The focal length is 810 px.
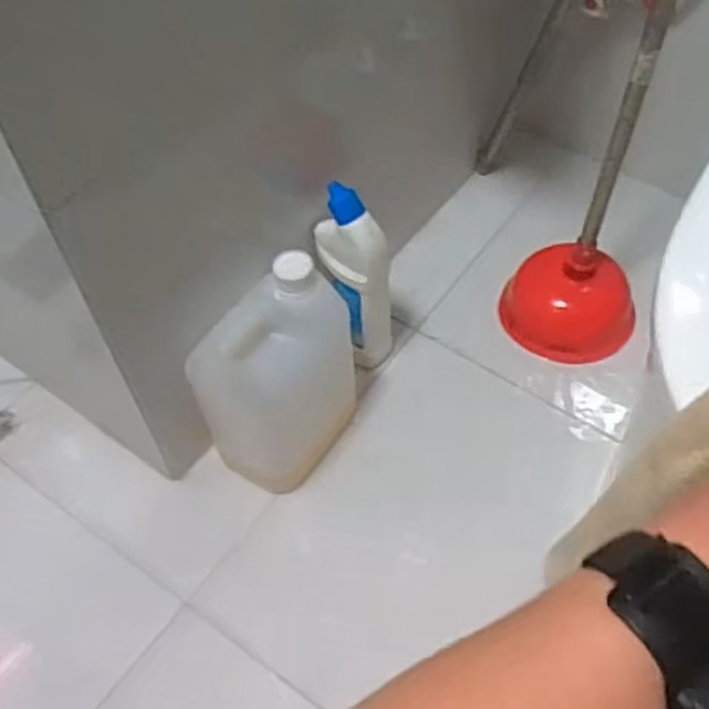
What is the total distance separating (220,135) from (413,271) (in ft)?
1.050

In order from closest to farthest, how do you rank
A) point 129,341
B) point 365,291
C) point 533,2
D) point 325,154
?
point 129,341
point 365,291
point 325,154
point 533,2

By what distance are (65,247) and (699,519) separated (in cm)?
49.1

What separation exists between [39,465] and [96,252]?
13.47 inches

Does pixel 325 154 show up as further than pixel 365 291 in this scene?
Yes

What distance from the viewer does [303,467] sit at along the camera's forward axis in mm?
853

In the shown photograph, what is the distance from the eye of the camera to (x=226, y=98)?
0.803 meters

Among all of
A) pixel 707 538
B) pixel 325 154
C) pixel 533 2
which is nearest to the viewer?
pixel 707 538

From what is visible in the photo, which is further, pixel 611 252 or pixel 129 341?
pixel 611 252

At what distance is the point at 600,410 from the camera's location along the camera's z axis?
3.036ft

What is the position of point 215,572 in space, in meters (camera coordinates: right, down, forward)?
(-0.136, 0.213, 0.812)

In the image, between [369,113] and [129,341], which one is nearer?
[129,341]

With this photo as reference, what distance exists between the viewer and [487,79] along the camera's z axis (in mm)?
1026

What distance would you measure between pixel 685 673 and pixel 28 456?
78.8cm

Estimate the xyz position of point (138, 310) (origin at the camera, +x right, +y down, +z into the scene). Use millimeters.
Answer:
(-187, -39, 718)

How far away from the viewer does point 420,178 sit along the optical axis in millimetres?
1026

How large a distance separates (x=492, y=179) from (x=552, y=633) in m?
0.915

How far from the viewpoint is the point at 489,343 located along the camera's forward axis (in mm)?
972

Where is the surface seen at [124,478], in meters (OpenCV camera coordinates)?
(-0.249, 0.134, 0.901)

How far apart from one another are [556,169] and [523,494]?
494 mm

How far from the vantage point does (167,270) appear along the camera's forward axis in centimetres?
75.1

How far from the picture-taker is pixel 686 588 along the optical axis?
270mm

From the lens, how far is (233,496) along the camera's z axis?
863mm
